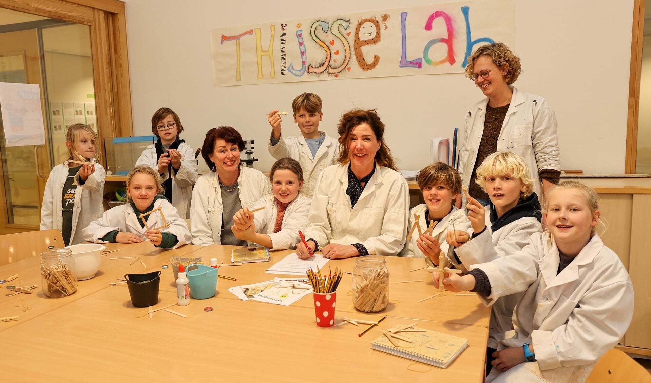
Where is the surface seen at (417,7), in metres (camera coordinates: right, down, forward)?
(0.74, -1.48, 3.73)

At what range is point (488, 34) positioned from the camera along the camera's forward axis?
11.7ft

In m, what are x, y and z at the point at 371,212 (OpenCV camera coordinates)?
(0.24, 0.11, 2.47)

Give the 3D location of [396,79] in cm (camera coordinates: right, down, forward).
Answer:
(60, -94, 389)

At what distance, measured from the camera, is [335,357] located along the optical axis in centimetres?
126

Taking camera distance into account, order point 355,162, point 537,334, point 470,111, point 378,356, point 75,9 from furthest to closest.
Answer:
point 75,9 > point 470,111 > point 355,162 > point 537,334 > point 378,356

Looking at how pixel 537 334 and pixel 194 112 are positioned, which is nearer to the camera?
pixel 537 334

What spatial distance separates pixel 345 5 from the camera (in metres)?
3.94

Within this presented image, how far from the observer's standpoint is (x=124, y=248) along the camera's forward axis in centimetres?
249

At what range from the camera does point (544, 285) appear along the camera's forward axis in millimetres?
1668

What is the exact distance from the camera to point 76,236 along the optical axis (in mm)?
3588

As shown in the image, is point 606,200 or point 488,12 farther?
point 488,12

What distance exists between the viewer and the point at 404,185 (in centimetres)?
251

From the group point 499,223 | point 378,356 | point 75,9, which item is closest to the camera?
point 378,356

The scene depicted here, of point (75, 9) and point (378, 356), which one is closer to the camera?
point (378, 356)

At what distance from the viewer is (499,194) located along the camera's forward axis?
2.09 metres

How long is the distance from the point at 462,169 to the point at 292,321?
2015 millimetres

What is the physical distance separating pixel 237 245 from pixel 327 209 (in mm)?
687

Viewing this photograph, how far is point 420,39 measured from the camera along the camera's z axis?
3.75 m

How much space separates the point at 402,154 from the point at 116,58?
3119 mm

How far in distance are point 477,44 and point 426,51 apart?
396 millimetres

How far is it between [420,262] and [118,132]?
152 inches

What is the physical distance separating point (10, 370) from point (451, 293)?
4.62 feet
